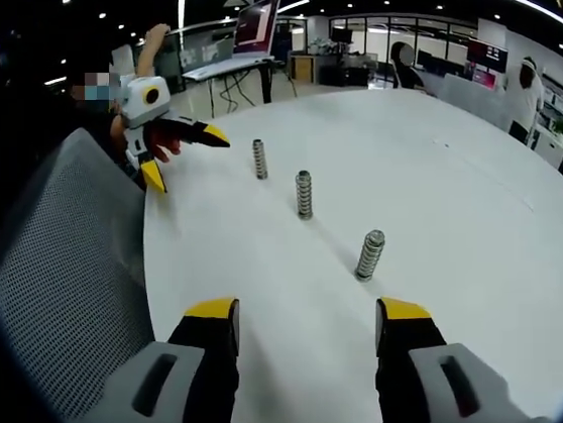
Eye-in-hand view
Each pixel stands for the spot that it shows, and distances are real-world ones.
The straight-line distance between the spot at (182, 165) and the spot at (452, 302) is forty-seven centimetres.
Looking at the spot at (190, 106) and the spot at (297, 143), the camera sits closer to the spot at (297, 143).
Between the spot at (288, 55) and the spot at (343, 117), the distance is five hundred thirty-one centimetres.
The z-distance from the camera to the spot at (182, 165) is thirty-nine centimetres.
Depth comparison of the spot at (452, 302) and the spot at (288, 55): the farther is the spot at (288, 55).
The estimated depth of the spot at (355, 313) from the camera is sixteen centimetres.
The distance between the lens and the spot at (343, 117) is fifty centimetres.
